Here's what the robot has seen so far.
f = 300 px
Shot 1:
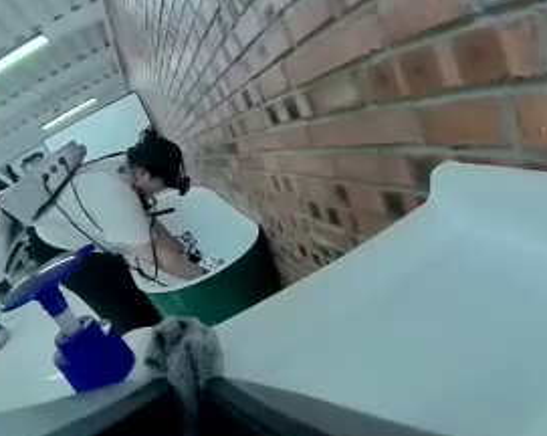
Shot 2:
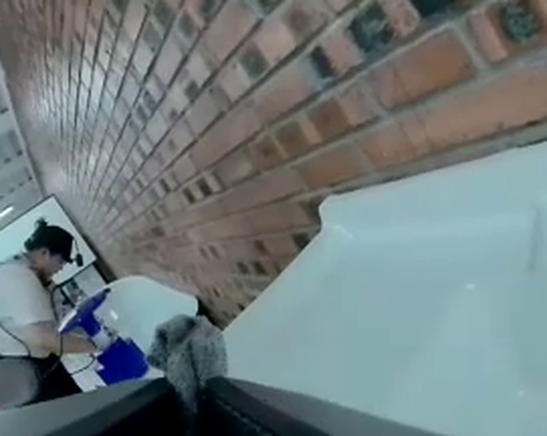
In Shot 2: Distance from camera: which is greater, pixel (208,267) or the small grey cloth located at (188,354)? pixel (208,267)
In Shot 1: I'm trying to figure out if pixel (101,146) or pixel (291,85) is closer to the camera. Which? pixel (291,85)
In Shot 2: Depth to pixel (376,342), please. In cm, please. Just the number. 26.4
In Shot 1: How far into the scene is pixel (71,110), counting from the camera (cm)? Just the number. 330.5
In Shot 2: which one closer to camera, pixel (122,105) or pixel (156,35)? pixel (156,35)
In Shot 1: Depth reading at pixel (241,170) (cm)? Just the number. 111.1
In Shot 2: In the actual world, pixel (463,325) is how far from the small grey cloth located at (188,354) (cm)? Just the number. 23.0
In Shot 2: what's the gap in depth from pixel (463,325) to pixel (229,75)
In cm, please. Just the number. 22.2
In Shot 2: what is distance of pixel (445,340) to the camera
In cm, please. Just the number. 22.9
